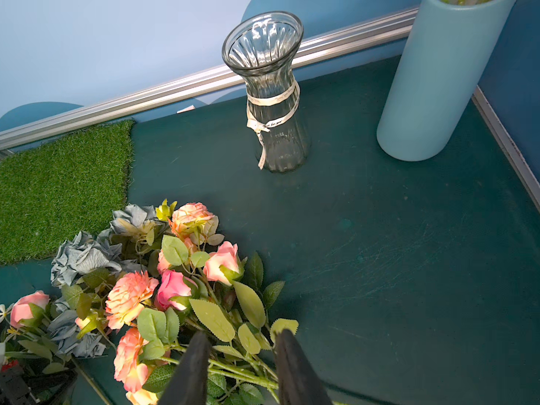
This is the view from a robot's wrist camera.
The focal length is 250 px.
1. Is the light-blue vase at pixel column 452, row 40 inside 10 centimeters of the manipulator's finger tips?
No.
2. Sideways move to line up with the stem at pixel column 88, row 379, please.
24.8 centimeters left.
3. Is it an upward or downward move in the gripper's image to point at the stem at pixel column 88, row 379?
Down.
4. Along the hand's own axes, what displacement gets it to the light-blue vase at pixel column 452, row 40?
20.5 centimeters right, 11.8 centimeters up, 22.6 centimeters forward.
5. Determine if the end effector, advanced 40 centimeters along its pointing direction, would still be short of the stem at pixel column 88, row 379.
No.
